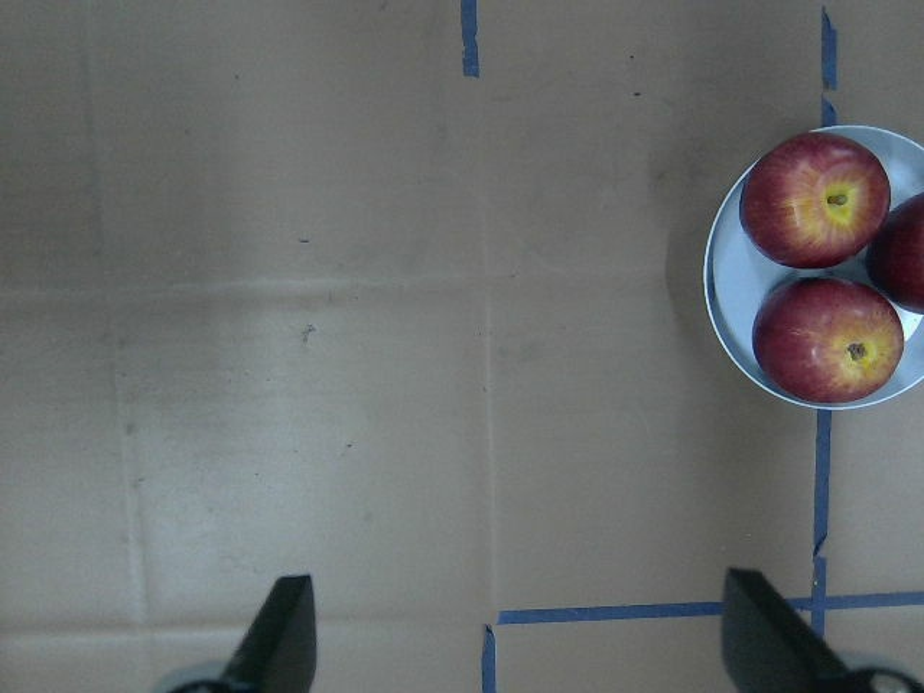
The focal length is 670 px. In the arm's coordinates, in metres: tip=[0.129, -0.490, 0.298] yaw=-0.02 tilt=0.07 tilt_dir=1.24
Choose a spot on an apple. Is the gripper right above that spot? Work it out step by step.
Apple: pixel (816, 194)
Where the gripper would land: (478, 418)
Error right in the picture ≈ 0.185 m
Error up in the picture ≈ 0.131 m
Picture right, in the arm's axes = (cos(yaw), sin(yaw)) = (cos(-0.02), sin(-0.02)) = (1.000, -0.020)
Picture up, in the arm's axes = (-sin(yaw), cos(yaw)) = (0.020, 1.000)
Move = error right × picture right + error up × picture up = 0.185 × (1.000, -0.020) + 0.131 × (0.020, 1.000) = (0.188, 0.127) m
Target = tip + move = (0.129, -0.490) + (0.188, 0.127) = (0.317, -0.363) m
Distance to move = √(0.188² + 0.127²) = 0.227 m
Lined up (within 0.02 m)? 0.227 ≥ 0.02, so no
